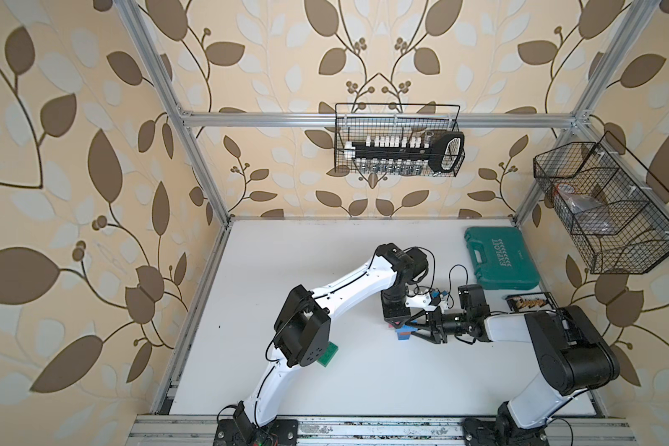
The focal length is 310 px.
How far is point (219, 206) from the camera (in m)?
1.199
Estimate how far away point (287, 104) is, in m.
0.918
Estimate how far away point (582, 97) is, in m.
0.887
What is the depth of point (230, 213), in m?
1.269
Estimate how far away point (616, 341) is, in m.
0.814
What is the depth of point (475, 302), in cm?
78.2
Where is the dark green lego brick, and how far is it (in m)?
(331, 350), 0.882 m
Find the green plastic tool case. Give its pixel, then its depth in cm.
(502, 259), 103.6 cm
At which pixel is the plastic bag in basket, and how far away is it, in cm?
(589, 215), 71.0 cm
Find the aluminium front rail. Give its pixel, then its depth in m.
(143, 438), 0.765 m
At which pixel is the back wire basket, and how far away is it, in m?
(354, 122), 0.926 m
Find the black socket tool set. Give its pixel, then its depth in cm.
(435, 152), 84.8 cm
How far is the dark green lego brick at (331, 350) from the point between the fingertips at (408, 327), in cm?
23.0
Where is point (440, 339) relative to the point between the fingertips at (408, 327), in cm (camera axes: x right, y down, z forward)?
7.9, 2.3, -4.2
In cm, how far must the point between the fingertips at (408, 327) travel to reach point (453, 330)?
12.7
